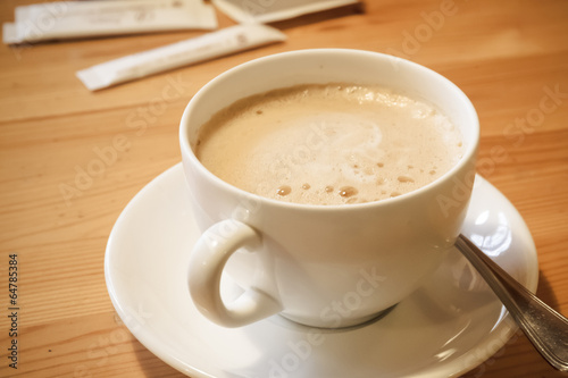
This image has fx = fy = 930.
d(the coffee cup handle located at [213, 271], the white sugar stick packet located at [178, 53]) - 25.2 centimeters
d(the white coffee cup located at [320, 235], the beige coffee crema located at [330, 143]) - 6.4 centimeters
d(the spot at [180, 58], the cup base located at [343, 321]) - 23.6 centimeters
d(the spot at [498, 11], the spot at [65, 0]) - 26.2 centimeters
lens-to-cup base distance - 29.5 centimeters
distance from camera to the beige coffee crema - 32.2 centimeters
